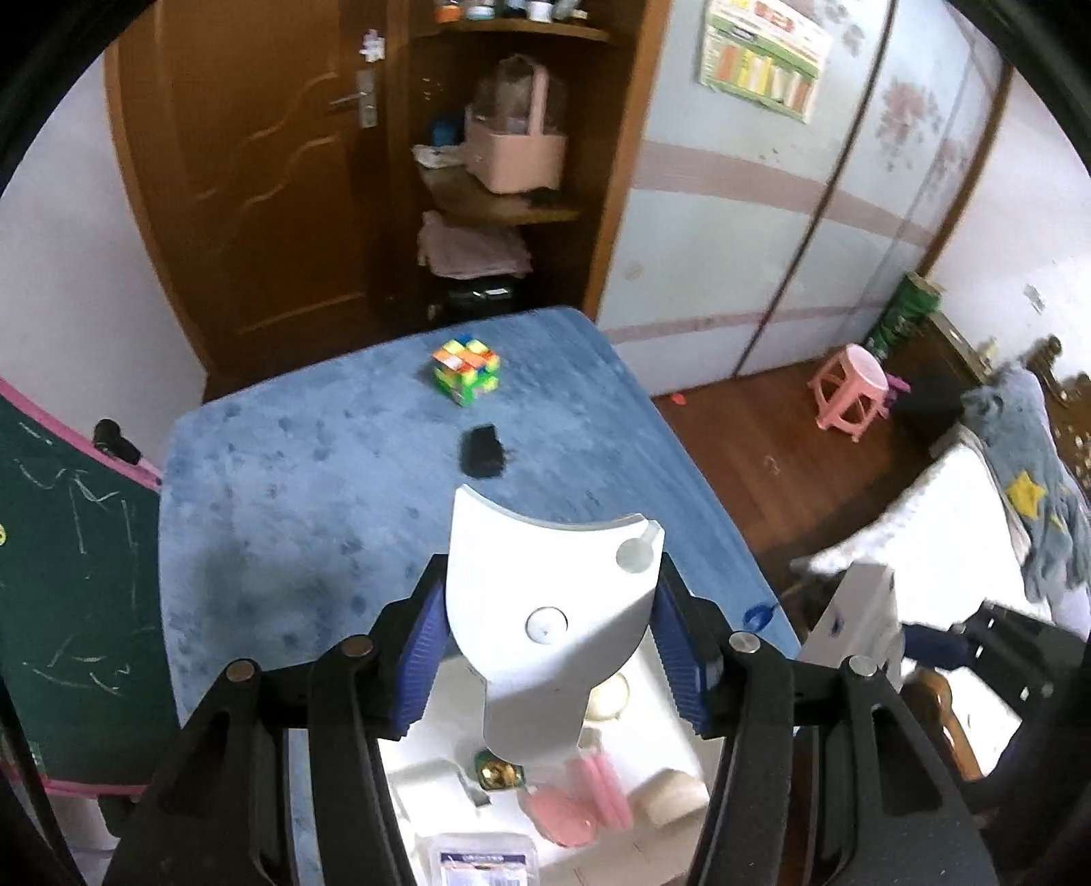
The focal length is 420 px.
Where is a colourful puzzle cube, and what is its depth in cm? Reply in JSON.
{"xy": [466, 371], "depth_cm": 45.4}
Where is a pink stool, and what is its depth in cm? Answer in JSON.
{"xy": [853, 388], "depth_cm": 131.3}
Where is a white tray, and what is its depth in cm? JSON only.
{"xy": [423, 764], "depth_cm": 27.8}
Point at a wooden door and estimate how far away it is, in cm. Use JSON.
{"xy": [260, 170], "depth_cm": 77.4}
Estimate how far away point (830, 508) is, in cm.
128.3
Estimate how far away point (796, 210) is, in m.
0.893
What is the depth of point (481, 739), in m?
0.299
